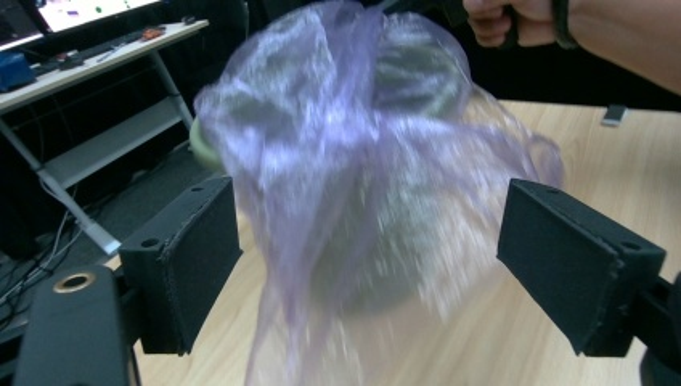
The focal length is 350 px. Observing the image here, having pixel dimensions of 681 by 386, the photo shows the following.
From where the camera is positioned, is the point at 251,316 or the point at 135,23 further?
the point at 135,23

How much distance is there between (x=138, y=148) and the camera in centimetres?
207.5

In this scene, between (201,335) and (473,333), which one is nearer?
(473,333)

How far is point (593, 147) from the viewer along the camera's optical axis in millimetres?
458

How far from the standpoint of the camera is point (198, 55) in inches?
85.78

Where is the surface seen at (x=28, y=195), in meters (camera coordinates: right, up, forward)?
(-1.507, -0.010, 1.668)

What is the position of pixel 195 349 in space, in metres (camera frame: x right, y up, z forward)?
(-0.146, -0.157, 0.347)

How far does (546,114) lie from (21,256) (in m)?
2.21

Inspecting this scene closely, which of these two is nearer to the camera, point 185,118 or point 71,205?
point 71,205

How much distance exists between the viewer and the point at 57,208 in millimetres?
1754

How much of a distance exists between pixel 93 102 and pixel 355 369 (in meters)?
2.09

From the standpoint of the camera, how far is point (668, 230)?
0.34 metres

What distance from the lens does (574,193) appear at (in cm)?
40.1

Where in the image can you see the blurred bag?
[362, 161]

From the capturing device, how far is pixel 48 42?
154.4 cm

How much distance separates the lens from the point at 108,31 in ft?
5.65

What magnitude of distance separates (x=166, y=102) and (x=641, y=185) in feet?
7.13

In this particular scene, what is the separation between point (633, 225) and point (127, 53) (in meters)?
1.70
